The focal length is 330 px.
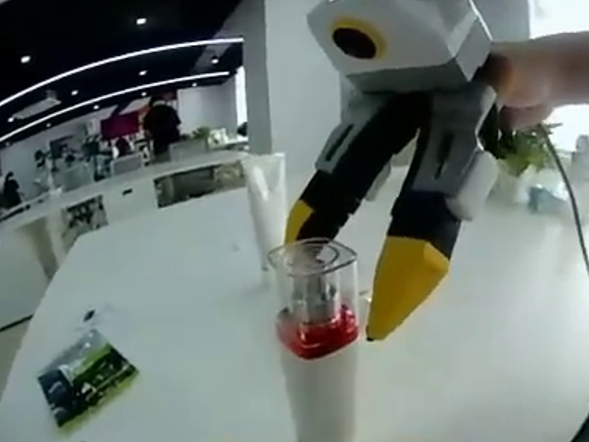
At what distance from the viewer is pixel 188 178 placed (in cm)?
332.3

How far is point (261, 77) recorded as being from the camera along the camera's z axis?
2739mm

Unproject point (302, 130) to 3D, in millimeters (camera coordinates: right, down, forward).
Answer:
(53, -825, 2916)

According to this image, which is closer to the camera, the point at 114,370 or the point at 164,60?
the point at 114,370

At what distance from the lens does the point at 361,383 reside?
0.274 metres

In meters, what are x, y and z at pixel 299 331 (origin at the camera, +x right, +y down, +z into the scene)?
(0.002, 0.054, 0.155)

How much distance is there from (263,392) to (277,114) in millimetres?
2733

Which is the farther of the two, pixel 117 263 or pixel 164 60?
pixel 164 60

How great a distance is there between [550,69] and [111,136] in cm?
530.8

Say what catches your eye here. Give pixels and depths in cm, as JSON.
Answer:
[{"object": "white bottle", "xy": [321, 405], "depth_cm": 16.4}, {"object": "white tube", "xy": [258, 210], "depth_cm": 42.7}, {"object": "white table", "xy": [496, 350], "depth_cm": 28.7}, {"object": "green packet", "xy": [83, 372], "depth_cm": 31.9}]

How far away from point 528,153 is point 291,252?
1.019m

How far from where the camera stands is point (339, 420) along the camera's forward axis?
0.563 feet

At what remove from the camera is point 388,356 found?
0.306m

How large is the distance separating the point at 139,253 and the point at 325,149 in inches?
24.43

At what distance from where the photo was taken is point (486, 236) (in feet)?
1.984

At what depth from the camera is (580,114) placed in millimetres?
1621

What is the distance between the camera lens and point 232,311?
41.9 centimetres

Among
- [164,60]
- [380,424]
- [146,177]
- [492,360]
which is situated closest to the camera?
[380,424]
